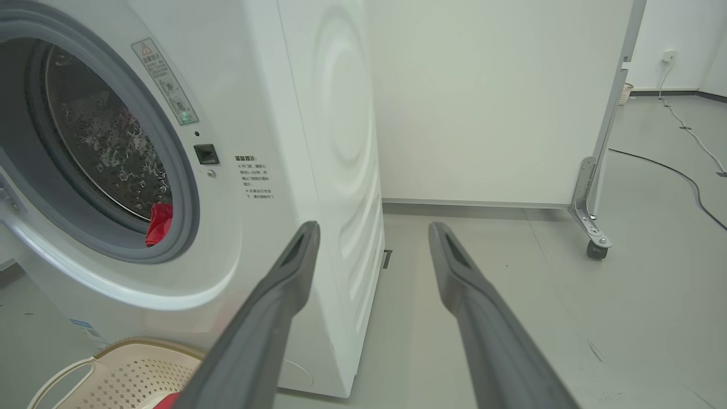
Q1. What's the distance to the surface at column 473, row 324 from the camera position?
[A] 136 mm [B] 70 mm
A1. [B] 70 mm

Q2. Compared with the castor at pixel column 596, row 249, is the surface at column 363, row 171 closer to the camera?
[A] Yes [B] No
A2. [A] Yes

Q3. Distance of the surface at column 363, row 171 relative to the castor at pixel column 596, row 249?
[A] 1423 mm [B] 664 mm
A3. [B] 664 mm

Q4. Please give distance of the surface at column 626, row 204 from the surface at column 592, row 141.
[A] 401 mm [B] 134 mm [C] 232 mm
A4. [A] 401 mm

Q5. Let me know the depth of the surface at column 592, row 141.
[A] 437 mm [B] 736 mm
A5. [B] 736 mm

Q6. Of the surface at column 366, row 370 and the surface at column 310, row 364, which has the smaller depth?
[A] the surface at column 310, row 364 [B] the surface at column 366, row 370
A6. [A] the surface at column 310, row 364

